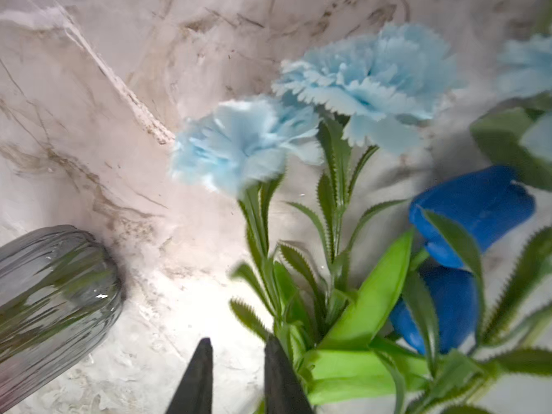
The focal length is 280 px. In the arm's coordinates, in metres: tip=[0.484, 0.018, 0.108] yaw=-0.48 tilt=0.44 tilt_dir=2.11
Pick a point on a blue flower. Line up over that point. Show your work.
Blue flower: at (232, 149)
Going straight down, the gripper lands at: (292, 248)
Gap right in the picture ≈ -0.018 m
Gap up in the picture ≈ 0.061 m
Picture right, in the arm's axes = (cos(yaw), sin(yaw)) = (cos(-0.48), sin(-0.48)) = (0.887, -0.462)
Picture up, in the arm's axes = (-sin(yaw), cos(yaw)) = (0.462, 0.887)
Move = gap right × picture right + gap up × picture up = -0.018 × (0.887, -0.462) + 0.061 × (0.462, 0.887) = (0.012, 0.062) m
Goal = tip + move = (0.484, 0.018) + (0.012, 0.062) = (0.496, 0.080) m
Distance to move = √(0.012² + 0.062²) = 0.063 m
Lined up to begin with (within 0.02 m)? 0.063 ≥ 0.02, so no
